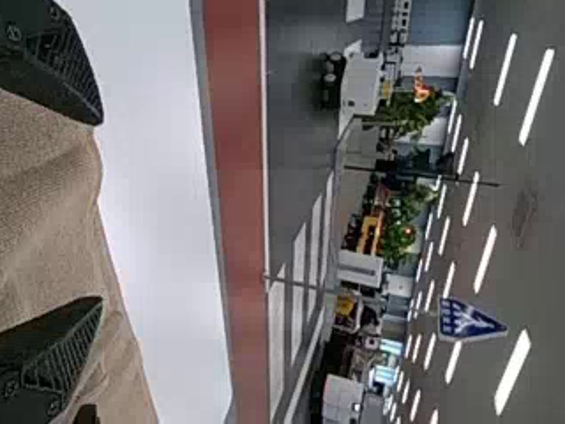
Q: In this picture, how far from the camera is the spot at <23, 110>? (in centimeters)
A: 22.2 centimeters.
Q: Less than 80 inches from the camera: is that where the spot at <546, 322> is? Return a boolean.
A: False
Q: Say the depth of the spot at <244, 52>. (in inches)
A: 103.3 inches.
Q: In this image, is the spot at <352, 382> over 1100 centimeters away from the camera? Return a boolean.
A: False
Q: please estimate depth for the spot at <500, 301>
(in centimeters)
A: 547.2 centimeters.
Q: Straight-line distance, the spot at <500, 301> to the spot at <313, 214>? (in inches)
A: 110.2 inches.
